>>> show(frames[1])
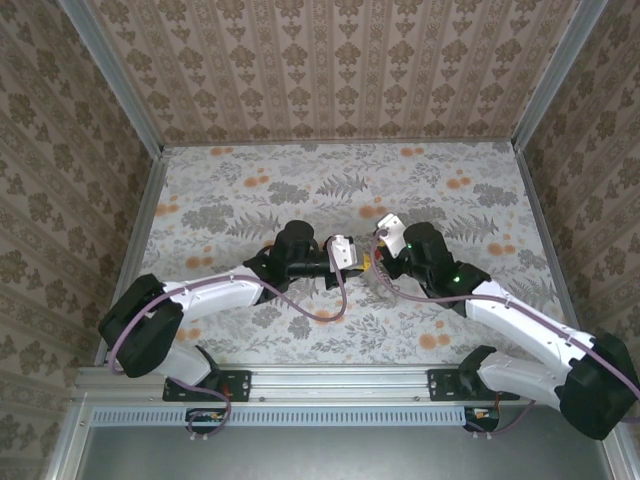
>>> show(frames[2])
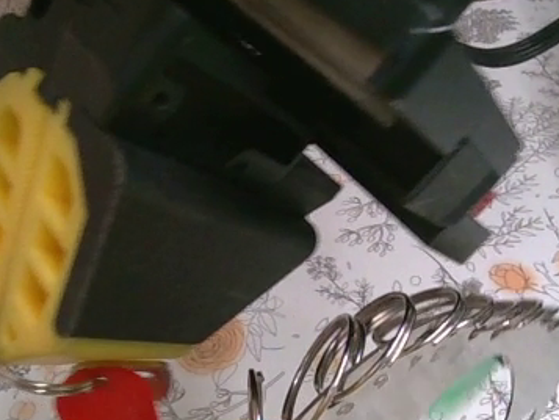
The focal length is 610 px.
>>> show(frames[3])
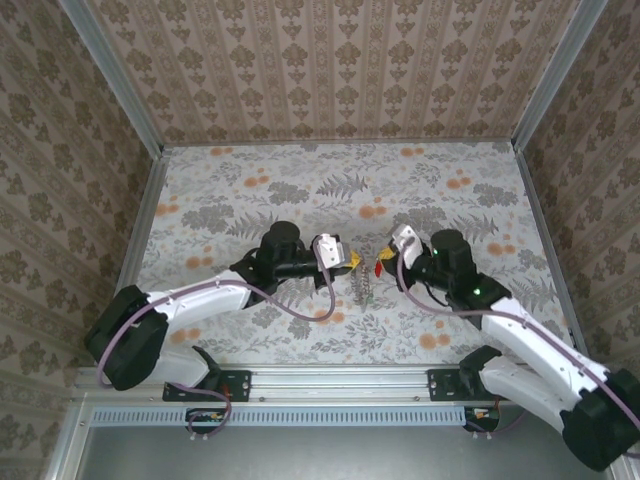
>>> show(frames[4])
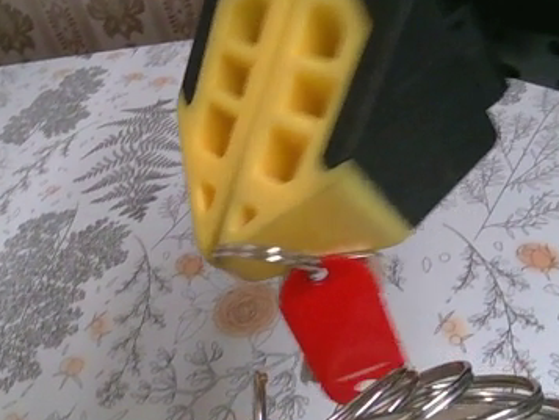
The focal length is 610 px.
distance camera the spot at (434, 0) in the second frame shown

9.8 cm

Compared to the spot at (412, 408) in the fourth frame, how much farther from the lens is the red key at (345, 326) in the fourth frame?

2.0 cm

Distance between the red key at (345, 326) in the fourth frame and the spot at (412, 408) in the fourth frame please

2.5 cm

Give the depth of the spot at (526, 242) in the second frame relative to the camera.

34.0 cm

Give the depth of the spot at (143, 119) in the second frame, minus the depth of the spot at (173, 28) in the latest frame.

-59.3 cm

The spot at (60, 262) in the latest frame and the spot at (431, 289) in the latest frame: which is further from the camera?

The spot at (60, 262) in the latest frame

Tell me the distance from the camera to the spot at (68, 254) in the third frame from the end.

9.7 cm

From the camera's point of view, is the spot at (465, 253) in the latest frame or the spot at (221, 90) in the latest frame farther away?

The spot at (465, 253) in the latest frame

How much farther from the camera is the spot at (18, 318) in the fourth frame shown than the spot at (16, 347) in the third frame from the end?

26.2 cm

